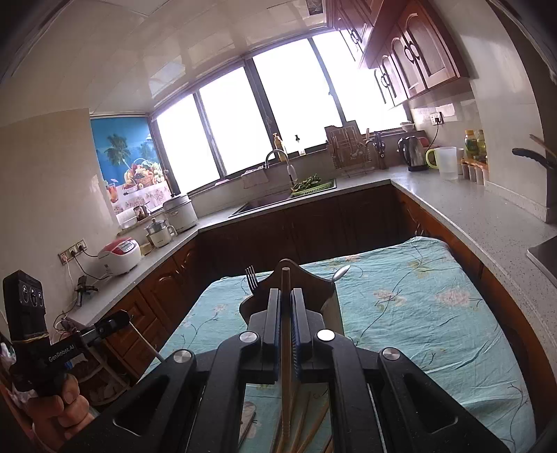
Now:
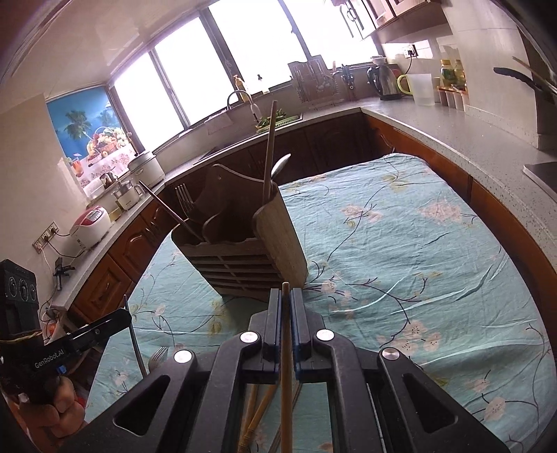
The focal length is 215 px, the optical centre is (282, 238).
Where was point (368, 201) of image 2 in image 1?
[395, 286]
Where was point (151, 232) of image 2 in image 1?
[180, 275]
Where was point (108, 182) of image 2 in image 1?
[141, 215]
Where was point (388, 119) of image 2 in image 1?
[415, 197]
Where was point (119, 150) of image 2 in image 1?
[155, 186]
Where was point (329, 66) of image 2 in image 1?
[362, 131]
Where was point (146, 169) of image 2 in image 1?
[181, 211]
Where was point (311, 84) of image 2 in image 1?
[346, 151]
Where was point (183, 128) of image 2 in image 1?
[220, 177]
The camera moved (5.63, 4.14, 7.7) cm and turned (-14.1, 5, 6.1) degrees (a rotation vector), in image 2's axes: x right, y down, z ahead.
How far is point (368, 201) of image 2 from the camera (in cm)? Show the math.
Same point in image 1: (395, 286)
Lens distortion: too large to triangulate
Estimated depth ≈ 36.2 cm
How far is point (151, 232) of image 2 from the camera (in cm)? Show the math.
Same point in image 1: (180, 275)
Lens distortion: too large to triangulate
Estimated depth ≈ 113.8 cm
